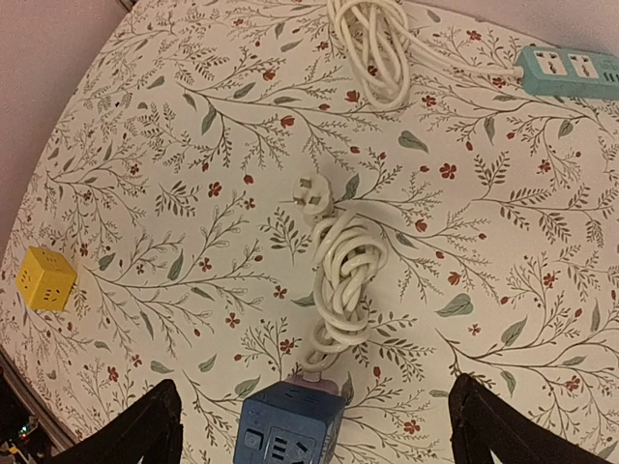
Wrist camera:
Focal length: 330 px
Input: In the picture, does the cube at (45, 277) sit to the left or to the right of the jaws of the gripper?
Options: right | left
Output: left
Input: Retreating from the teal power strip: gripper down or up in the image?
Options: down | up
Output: down
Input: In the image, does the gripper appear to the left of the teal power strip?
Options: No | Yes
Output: Yes
